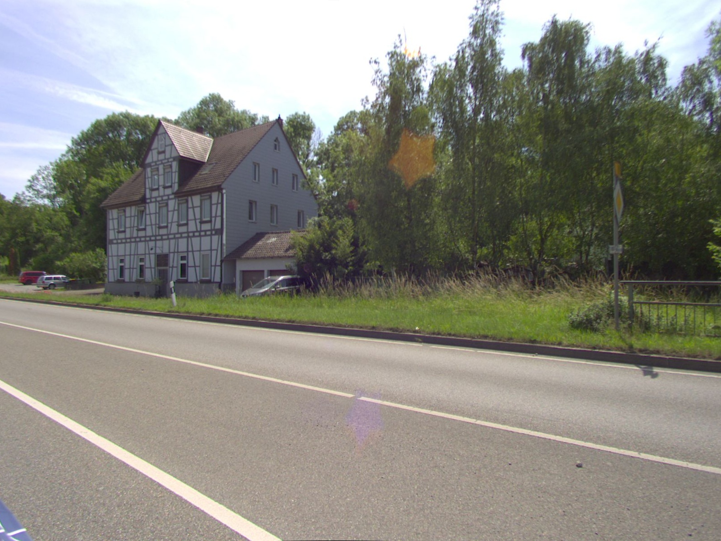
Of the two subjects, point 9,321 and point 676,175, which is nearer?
point 9,321

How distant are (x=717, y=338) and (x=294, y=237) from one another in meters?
27.1

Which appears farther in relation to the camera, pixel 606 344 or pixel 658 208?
pixel 658 208

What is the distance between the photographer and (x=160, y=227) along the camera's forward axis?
36.3 meters

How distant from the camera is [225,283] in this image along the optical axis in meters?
32.5

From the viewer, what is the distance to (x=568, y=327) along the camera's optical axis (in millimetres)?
8590

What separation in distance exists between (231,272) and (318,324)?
77.7ft

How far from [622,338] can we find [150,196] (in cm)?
3772

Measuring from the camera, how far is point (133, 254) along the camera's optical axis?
126 ft

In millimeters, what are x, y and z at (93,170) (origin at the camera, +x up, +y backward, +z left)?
(15844, -71088, 43483)

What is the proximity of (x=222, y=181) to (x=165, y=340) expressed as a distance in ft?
81.1

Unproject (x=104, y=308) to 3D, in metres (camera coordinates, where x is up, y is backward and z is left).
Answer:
(-1.51, -17.87, 10.47)

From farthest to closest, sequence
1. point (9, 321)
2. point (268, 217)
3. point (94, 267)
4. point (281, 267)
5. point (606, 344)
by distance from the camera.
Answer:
point (94, 267) → point (268, 217) → point (281, 267) → point (9, 321) → point (606, 344)

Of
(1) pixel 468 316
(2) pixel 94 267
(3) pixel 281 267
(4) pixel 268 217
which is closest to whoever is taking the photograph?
(1) pixel 468 316

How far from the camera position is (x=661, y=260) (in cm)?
1850

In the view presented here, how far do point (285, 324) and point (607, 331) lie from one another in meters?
7.18

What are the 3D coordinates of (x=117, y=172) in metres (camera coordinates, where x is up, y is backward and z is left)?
(14.10, -64.69, 36.02)

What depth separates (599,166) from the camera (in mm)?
17482

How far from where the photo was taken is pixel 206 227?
33.4 meters

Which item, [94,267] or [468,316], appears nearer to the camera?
[468,316]

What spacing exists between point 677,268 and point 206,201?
29.6 metres

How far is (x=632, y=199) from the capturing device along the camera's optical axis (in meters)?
17.5

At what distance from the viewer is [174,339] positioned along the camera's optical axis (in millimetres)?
9935
